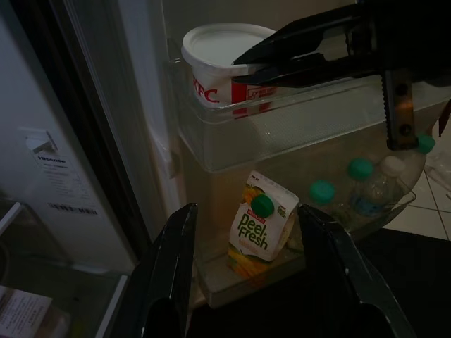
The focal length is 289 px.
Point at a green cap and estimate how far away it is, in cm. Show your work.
Pixel: (262, 205)
Opposite edges: (255, 197), (270, 214)
Size in the image = √((270 − 255)² + (214 − 197)²) = 23 px
Actual size ≈ 2.6 cm
Depth = focal length × actual size ÷ size in the image = 289 × 2.6 ÷ 23 = 32.7 cm
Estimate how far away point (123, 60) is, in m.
0.214
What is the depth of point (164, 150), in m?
0.250
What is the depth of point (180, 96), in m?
0.215
